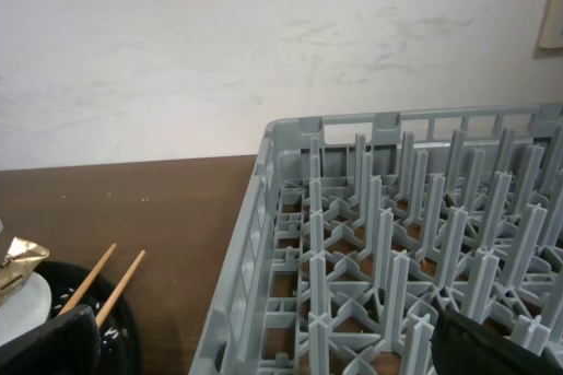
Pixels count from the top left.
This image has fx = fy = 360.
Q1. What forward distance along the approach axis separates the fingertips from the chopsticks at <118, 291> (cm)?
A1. Roughly 19.6 centimetres.

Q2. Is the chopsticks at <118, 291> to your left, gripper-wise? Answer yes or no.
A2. Yes.

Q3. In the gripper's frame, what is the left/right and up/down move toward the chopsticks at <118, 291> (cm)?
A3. Left by 13.9 centimetres, down by 15.1 centimetres.

